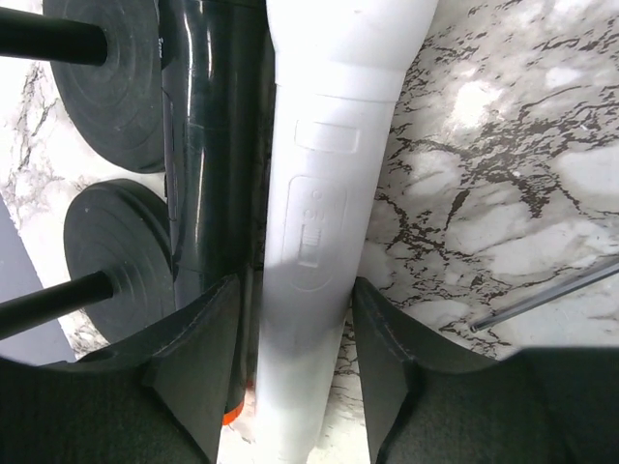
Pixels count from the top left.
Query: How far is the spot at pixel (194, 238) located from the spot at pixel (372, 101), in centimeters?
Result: 8.6 cm.
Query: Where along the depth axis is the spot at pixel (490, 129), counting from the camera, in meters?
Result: 0.114 m.
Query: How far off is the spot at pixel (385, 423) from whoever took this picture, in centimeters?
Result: 8.4 cm.
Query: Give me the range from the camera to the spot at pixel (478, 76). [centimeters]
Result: 11.2 cm.
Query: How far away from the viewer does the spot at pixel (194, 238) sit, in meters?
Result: 0.146 m.
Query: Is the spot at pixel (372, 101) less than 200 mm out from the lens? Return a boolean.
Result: True
